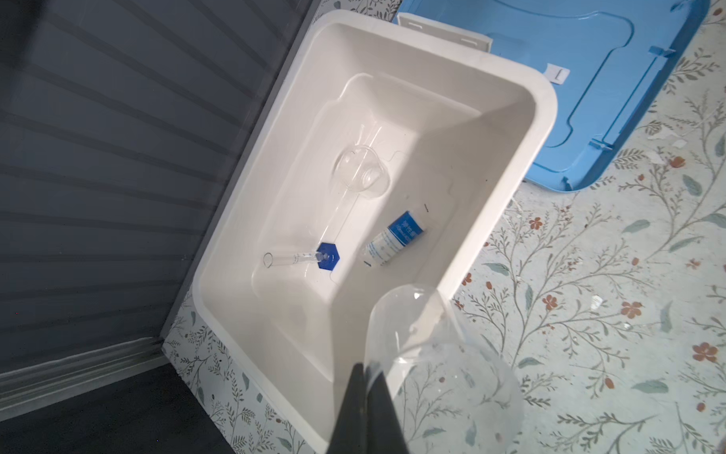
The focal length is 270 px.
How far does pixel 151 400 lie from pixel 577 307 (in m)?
0.726

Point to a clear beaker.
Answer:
[437,359]

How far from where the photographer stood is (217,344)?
507 mm

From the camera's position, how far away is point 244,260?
13.14 inches

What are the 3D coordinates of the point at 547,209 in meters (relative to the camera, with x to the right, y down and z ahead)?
(0.224, -0.020, 0.322)

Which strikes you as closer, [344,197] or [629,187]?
[629,187]

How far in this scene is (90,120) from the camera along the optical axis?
1.153ft

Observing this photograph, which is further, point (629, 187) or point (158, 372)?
point (158, 372)

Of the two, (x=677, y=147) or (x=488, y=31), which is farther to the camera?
(x=488, y=31)

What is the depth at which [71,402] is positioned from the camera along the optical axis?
454 millimetres

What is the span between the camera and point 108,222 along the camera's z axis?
42.4cm

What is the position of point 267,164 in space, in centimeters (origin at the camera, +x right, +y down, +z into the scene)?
(-10.4, -6.4, 29.3)

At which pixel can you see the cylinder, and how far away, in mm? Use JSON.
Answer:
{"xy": [302, 258], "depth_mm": 408}

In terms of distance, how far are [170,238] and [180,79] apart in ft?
0.900

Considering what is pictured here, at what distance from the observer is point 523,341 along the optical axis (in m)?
0.321

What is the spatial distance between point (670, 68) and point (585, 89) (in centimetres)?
7.0

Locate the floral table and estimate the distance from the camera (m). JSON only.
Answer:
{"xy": [602, 276], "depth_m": 0.297}

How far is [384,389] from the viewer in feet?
0.263

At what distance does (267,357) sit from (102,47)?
401 mm

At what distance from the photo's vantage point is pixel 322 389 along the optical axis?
0.883ft

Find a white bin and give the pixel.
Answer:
[478,160]
